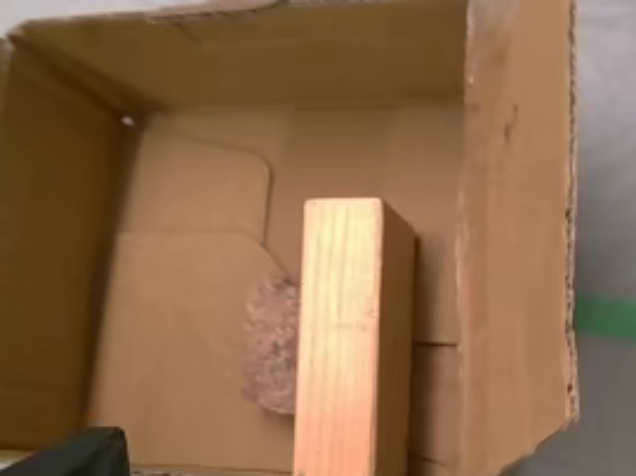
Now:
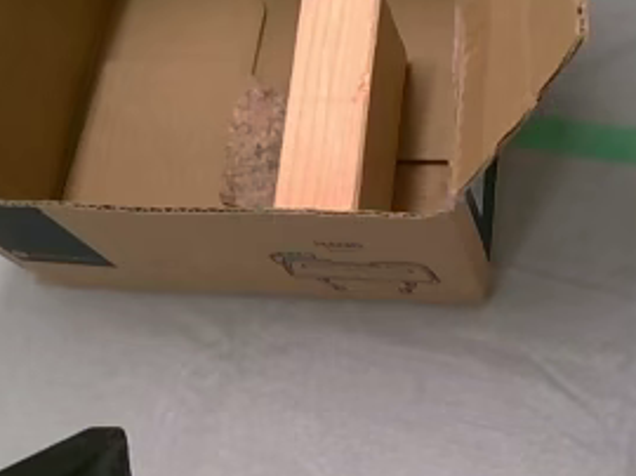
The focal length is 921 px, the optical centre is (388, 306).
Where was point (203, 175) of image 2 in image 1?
[225, 354]
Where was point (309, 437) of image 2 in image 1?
out of view
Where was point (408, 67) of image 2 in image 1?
[417, 240]
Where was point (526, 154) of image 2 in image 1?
hidden
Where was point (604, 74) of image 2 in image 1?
[615, 243]
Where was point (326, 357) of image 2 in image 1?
out of view
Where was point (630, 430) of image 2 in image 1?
out of view
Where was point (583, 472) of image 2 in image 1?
out of view
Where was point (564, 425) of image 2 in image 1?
out of view
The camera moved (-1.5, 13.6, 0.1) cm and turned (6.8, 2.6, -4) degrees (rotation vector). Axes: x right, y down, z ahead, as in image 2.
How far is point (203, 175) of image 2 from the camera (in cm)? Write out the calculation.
In image 1: (225, 354)
Lens distortion: small
Corrected for the turn = (225, 354) rotated by (-6.8, -2.6, 4) degrees = (172, 452)
Disparity in y = 452 - 175 = 277 px
Pixels from centre = 452 - 306 = 146 px
Depth = (focal length * move down - pixels from centre * move ahead) / disparity = (921 * 13.6 - 146 * 0.1) / 277 = (12525.6 - 14.6) / 277 = 12511 / 277 = 45.2 cm
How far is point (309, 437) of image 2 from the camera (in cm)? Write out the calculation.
In image 1: out of view, so can't triangulate
Depth by eye: about 39.5 cm
